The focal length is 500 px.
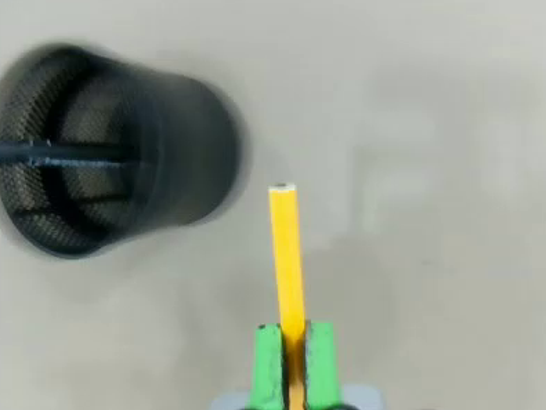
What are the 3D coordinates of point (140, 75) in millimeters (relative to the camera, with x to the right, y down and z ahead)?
(-48, -47, 172)

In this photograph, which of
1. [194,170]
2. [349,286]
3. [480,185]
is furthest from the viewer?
[349,286]

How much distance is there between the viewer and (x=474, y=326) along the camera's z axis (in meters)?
0.229

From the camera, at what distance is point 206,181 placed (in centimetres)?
21.7

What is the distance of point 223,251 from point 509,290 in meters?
0.147

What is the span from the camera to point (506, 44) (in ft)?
0.686

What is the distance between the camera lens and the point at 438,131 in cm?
22.3

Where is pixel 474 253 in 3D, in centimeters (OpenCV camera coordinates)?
(9.6, 2.2, 22.6)

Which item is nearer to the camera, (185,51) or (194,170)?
(194,170)

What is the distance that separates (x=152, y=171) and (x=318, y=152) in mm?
98

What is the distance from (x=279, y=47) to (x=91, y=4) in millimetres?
117

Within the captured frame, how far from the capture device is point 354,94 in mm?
232

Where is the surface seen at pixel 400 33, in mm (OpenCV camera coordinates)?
(59, -81, 222)

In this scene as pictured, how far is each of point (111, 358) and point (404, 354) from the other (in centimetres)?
17.6

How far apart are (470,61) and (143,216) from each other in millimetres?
160

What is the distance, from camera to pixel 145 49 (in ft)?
0.844

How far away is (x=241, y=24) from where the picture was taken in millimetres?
241

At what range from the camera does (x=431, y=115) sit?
0.733 ft

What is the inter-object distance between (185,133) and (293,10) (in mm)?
92

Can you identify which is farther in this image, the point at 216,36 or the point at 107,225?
the point at 216,36

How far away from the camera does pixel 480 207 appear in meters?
0.222

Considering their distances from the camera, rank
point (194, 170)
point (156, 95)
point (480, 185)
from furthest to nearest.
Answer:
point (480, 185)
point (194, 170)
point (156, 95)

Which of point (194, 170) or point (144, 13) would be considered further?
point (144, 13)
